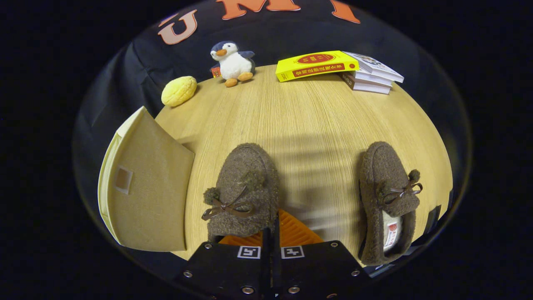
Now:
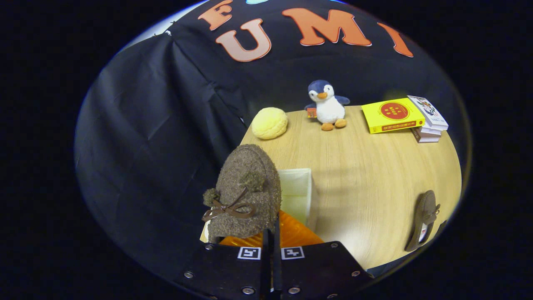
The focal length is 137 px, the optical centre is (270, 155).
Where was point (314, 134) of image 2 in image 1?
[220, 93]
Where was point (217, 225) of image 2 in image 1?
on the gripper
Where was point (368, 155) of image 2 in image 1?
[269, 102]
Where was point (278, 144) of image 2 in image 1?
[182, 109]
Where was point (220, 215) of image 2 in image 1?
on the gripper
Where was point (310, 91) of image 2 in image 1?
[211, 52]
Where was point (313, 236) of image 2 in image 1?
on the gripper
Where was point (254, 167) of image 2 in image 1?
moved
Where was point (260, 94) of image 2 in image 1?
[185, 69]
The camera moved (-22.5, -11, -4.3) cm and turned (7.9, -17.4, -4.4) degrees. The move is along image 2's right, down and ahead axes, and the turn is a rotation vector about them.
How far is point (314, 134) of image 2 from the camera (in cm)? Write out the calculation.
Same point in image 1: (220, 93)
Lens distortion: too large to triangulate
Estimated depth ~ 54.8 cm
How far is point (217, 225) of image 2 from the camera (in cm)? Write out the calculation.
Same point in image 1: it moves with the camera, so can't triangulate
Estimated depth ~ 10.4 cm
